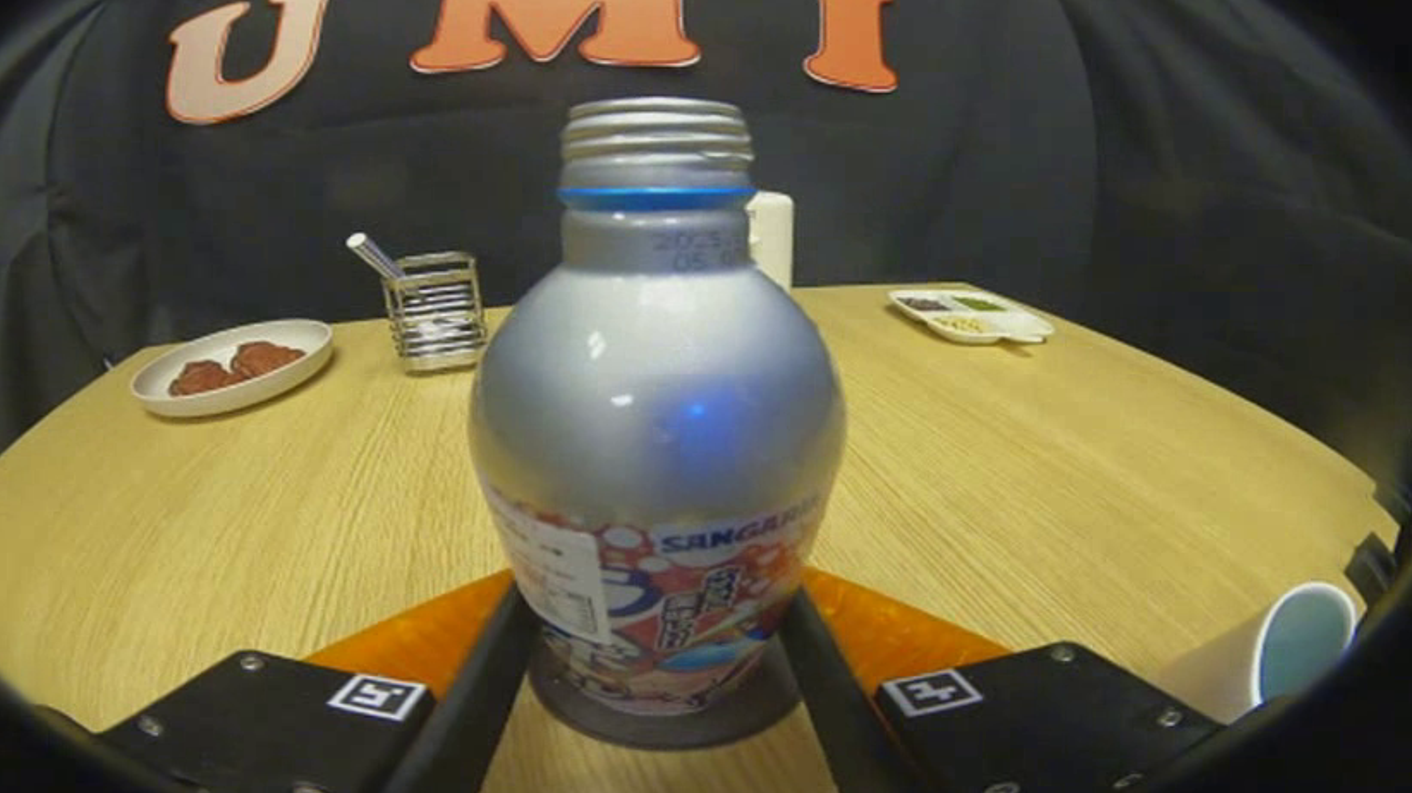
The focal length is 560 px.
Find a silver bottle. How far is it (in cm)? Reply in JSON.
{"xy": [660, 409], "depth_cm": 8.4}
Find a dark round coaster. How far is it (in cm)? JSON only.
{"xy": [689, 732], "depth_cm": 13.3}
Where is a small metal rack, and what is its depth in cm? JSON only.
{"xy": [438, 314], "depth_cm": 37.0}
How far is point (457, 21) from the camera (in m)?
0.485
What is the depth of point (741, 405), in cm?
8.6
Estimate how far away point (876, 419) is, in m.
0.297
